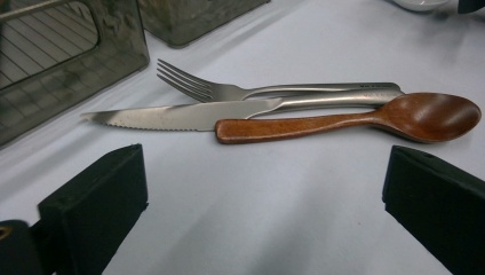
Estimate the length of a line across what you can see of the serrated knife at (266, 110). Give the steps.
Real size ≈ 19.8 cm
Edges: (108, 124), (388, 101)
Size in pixels = sqrt((388 - 108)^2 + (124 - 101)^2) = 281 px
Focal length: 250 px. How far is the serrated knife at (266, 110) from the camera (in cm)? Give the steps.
Distance from the camera = focal length * real size / size in pixels = 250 * 19.8 / 281 = 17.6 cm
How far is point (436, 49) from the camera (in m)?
0.26
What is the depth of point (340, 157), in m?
0.16
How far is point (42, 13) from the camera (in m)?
0.22
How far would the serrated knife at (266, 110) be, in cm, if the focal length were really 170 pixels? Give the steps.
Distance from the camera = focal length * real size / size in pixels = 170 * 19.8 / 281 = 12.0 cm
